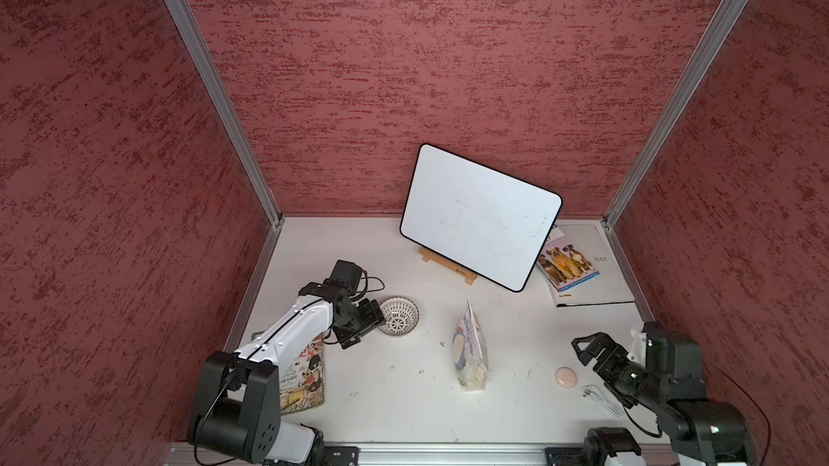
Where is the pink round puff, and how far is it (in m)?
(566, 377), 0.865 m
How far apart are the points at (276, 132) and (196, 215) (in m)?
0.331
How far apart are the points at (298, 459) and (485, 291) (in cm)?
61.7
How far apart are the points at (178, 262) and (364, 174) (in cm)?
56.4
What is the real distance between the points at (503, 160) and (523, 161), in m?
0.063
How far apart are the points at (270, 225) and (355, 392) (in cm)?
71.6
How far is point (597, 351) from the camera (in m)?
0.621
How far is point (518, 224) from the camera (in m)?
0.920
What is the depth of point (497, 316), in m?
0.999
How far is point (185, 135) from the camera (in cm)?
81.3
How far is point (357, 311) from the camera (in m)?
0.768
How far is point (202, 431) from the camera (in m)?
0.436
